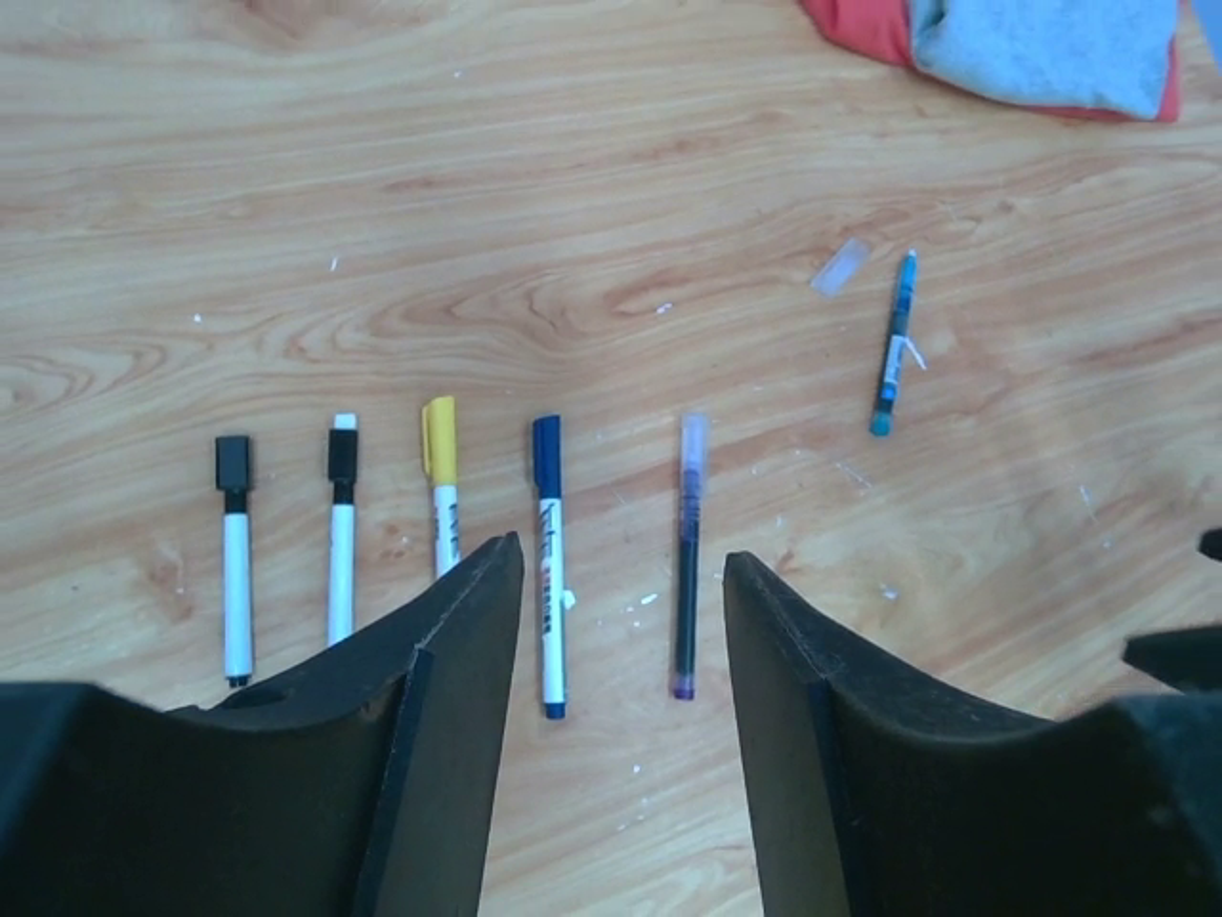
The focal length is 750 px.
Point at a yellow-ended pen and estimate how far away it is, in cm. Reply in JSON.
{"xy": [440, 434], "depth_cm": 34.0}
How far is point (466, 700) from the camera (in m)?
0.103
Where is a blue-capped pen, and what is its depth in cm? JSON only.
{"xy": [898, 342], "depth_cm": 42.6}
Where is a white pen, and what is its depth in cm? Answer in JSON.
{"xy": [340, 444], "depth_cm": 32.4}
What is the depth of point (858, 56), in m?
0.471
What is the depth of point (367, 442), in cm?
34.0
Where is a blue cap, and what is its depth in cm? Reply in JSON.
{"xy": [545, 428], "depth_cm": 35.5}
